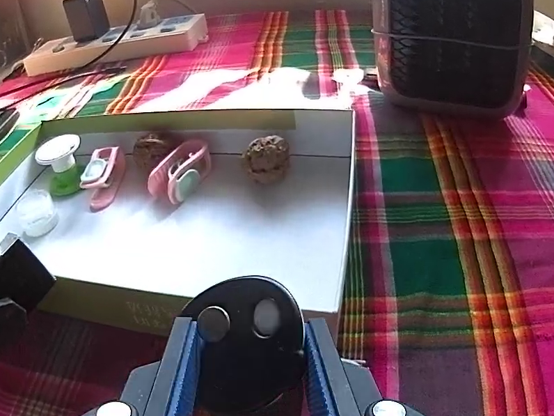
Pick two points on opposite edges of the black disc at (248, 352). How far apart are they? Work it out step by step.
Physical size ≈ 3.8 cm
Opposite edges: (235, 279), (258, 408)
Apparent size = √((258 - 235)² + (408 - 279)²) = 131 px
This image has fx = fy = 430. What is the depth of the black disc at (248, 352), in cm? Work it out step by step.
Distance from the camera = focal length · physical size / apparent size = 430 · 3.8 / 131 = 12.5 cm
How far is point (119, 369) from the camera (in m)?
0.181
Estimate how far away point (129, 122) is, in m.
0.289
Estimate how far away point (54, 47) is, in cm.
51.9
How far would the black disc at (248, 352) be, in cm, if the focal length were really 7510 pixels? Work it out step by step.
Distance from the camera = focal length · physical size / apparent size = 7510 · 3.8 / 131 = 217.8 cm
